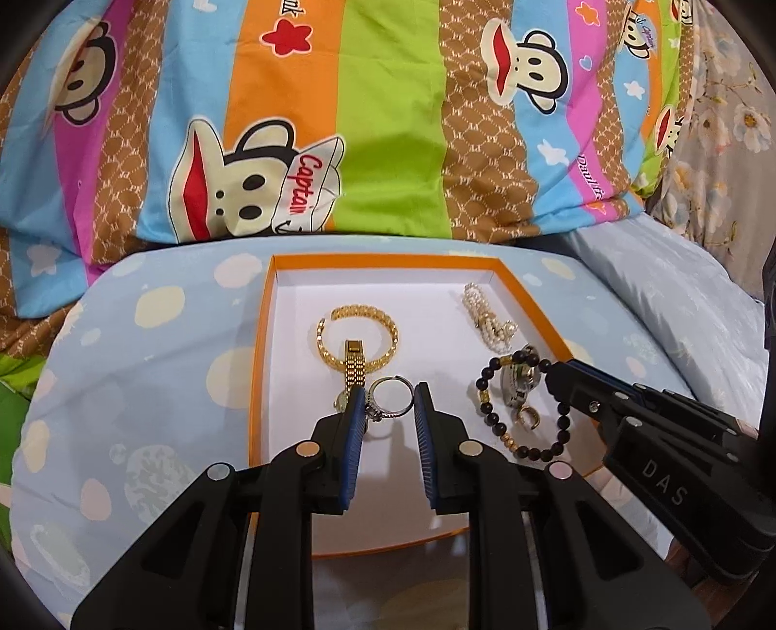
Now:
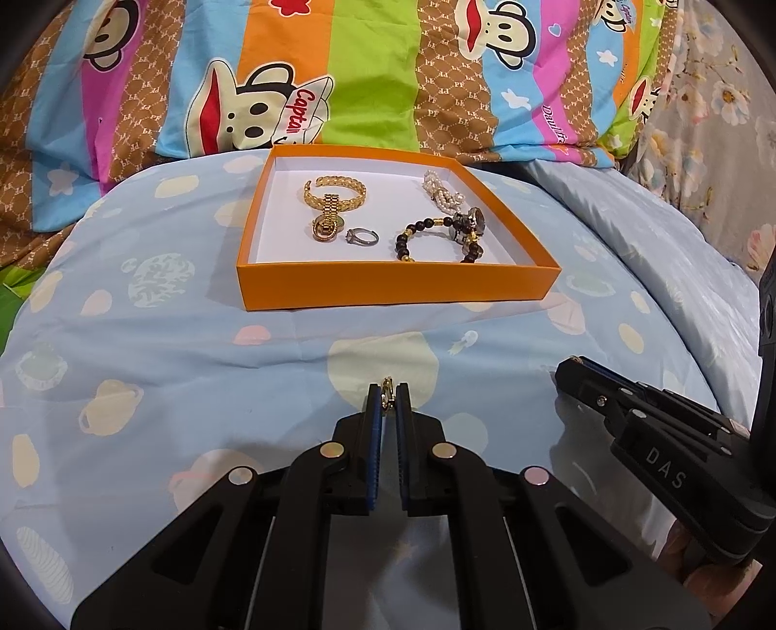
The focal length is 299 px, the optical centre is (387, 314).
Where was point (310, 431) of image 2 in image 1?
out of view
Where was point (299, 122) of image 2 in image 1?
[305, 197]
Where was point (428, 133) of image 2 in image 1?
[460, 207]
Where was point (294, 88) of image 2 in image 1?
[295, 154]
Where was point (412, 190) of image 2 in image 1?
[452, 312]
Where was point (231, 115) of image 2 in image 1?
[219, 194]
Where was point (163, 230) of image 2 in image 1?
[147, 397]
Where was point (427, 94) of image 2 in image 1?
[456, 153]
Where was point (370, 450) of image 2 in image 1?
on the gripper
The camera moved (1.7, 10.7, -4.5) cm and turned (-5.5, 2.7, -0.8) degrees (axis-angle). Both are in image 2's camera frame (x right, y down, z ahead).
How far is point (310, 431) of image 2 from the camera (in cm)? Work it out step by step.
In image 1: out of view, so can't triangulate
Depth by eye: about 11.7 cm
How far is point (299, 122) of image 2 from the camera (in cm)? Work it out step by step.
In image 1: (305, 197)
Lens distortion: too large to triangulate
Depth by eye: about 35.7 cm
